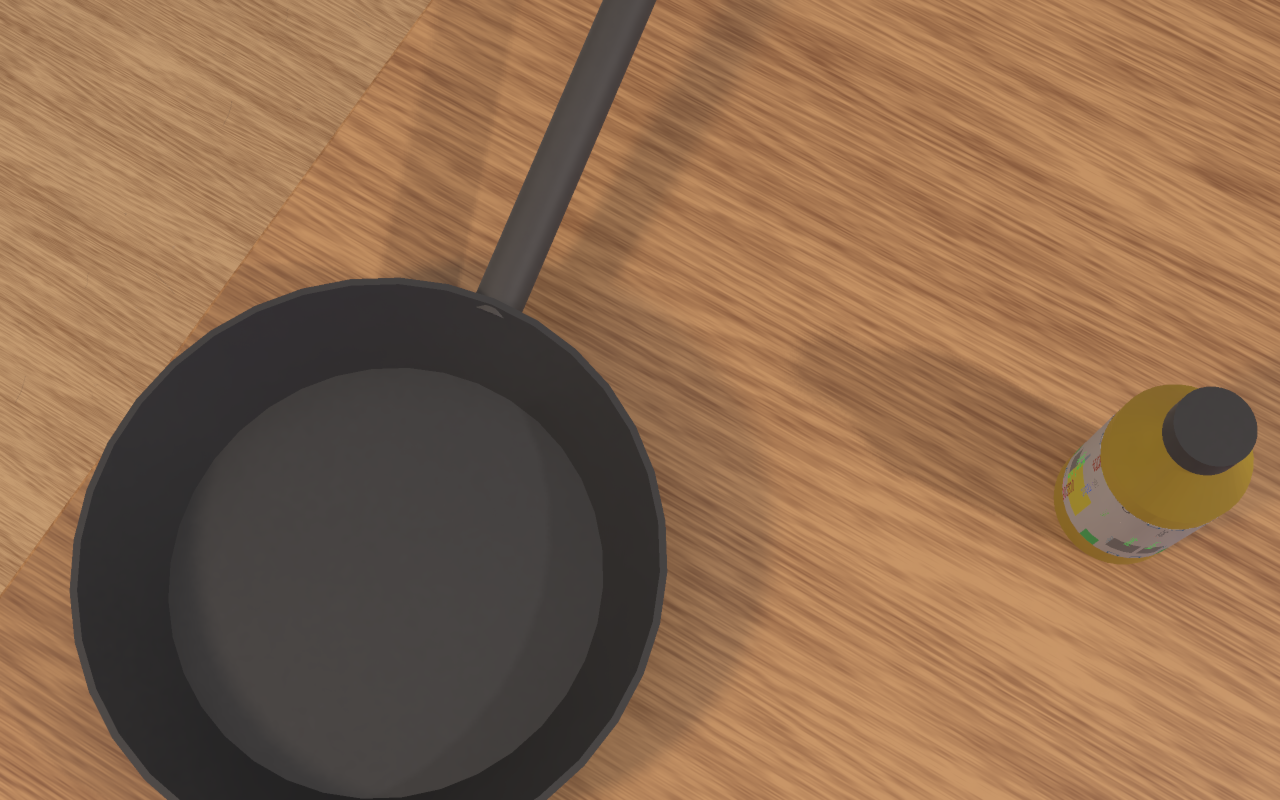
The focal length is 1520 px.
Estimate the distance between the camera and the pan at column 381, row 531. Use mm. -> 655 millimeters
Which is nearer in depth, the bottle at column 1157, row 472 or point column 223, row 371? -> the bottle at column 1157, row 472
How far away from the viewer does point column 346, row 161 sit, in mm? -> 710 millimeters
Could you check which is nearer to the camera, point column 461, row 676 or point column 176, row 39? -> point column 461, row 676
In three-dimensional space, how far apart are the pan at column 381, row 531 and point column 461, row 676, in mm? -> 72 millimeters
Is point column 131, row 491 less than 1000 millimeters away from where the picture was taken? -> yes
